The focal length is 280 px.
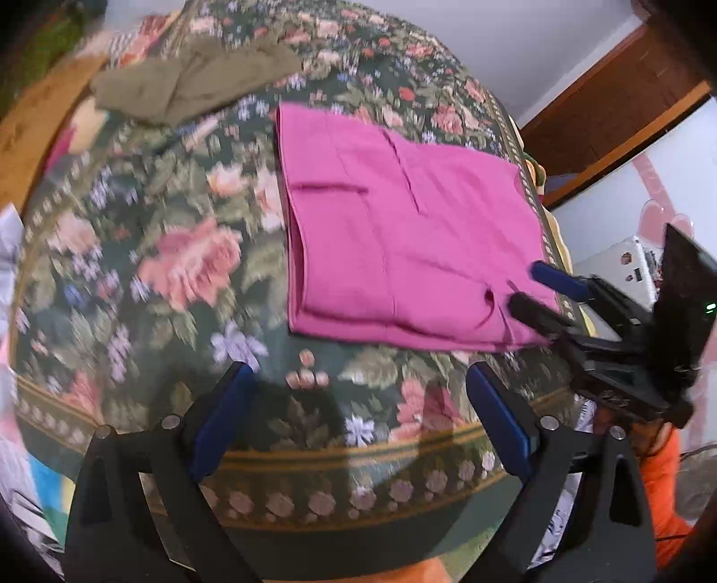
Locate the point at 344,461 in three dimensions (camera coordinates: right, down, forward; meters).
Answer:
(-0.007, 0.076, 0.104)

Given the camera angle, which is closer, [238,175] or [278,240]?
[278,240]

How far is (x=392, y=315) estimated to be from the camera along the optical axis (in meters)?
0.14

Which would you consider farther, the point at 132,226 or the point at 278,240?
the point at 132,226

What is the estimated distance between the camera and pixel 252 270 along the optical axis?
140 millimetres

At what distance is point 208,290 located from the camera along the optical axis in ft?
0.43

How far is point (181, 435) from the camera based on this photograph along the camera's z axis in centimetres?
6.0

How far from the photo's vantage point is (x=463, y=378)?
146mm

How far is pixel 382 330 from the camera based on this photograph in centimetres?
14.0

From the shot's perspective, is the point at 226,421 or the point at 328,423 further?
the point at 328,423

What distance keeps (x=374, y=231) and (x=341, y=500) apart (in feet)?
0.47

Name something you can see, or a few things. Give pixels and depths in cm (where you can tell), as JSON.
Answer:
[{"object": "floral bed cover", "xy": [179, 269], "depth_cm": 13.0}, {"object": "olive garment", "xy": [197, 81], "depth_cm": 26.4}, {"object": "wooden door", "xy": [605, 103]}]

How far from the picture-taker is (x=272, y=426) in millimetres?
106

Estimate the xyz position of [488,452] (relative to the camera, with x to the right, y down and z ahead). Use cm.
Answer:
(7.5, 9.6, 12.8)

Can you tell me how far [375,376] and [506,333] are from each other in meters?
0.11

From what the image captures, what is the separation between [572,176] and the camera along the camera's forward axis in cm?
128.8

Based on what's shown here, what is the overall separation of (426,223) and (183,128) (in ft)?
1.03

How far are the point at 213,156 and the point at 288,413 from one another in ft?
0.62
